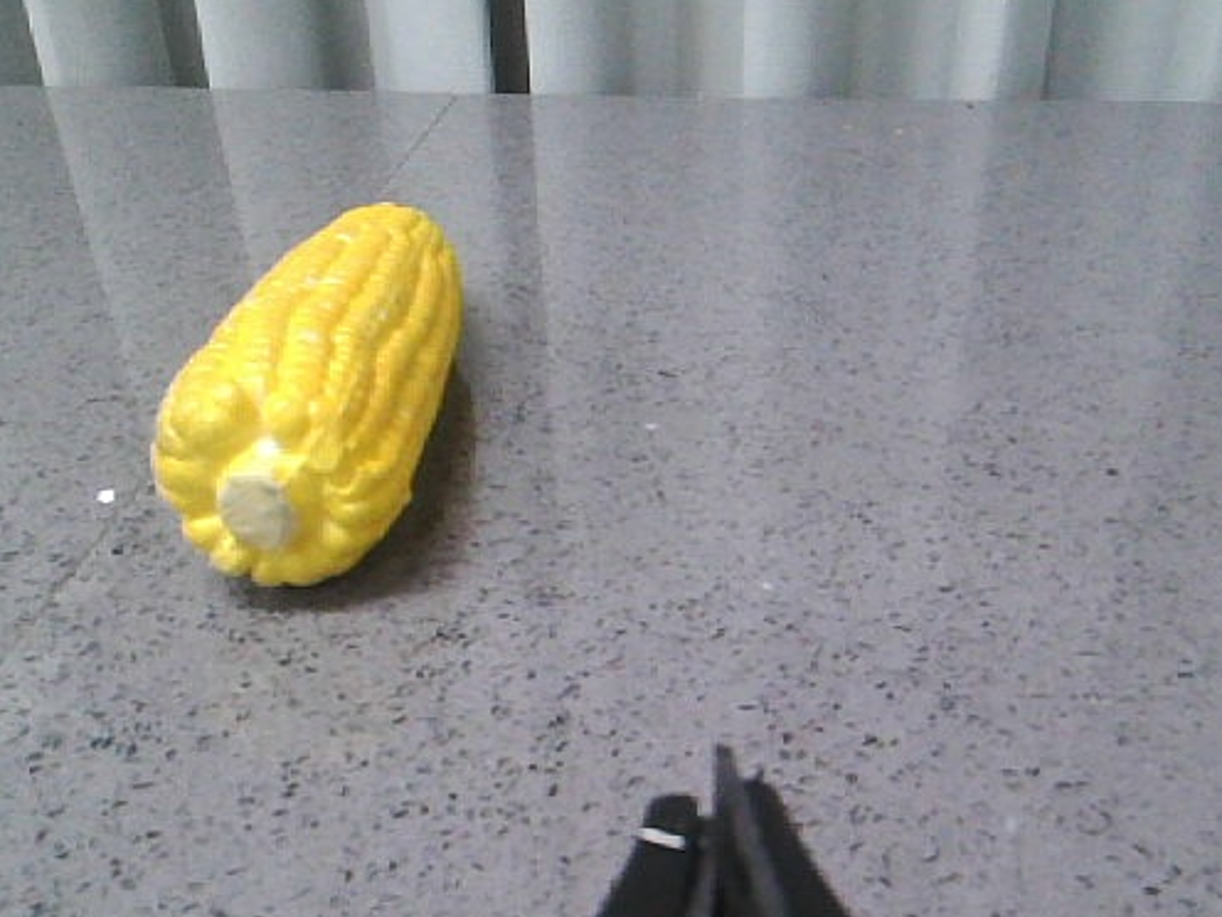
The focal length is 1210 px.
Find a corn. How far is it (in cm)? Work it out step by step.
Location: (314, 395)
Edges: (230, 313), (418, 473)
Size in pixels = sqrt((418 - 230)**2 + (473 - 313)**2) = 247 px
Real size ~ 5.1 cm
Distance = focal length * real size / size in pixels = 1210 * 5.1 / 247 = 25.0 cm
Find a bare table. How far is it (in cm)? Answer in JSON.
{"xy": [1102, 481], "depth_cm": 29.9}
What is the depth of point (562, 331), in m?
0.375
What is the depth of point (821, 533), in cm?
27.7
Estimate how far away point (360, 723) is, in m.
0.220
